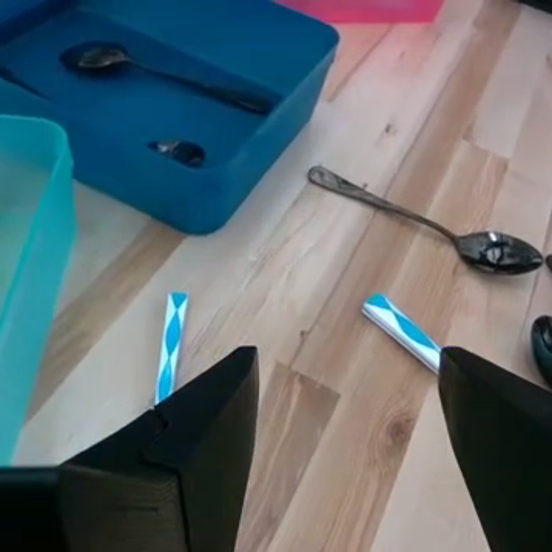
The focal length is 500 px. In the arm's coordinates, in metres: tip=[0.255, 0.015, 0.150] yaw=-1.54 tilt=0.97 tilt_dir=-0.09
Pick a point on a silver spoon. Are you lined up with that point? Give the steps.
Silver spoon: at (495, 253)
Spot straight below the gripper: (268, 512)
Offset right in the image ≈ 0.145 m
Offset up in the image ≈ 0.164 m
Image right, in the arm's axes = (cos(yaw), sin(yaw)) = (cos(-1.54), sin(-1.54)) = (0.031, -1.000)
Image up, in the arm's axes = (-sin(yaw), cos(yaw)) = (1.000, 0.031)
Move = offset right × image right + offset up × image up = 0.145 × (0.031, -1.000) + 0.164 × (1.000, 0.031) = (0.168, -0.140) m
Target = tip + move = (0.255, 0.015) + (0.168, -0.140) = (0.423, -0.125) m
Distance to move = √(0.168² + (-0.140)²) = 0.219 m
Lined up (within 0.02 m)? 0.219 ≥ 0.02, so no
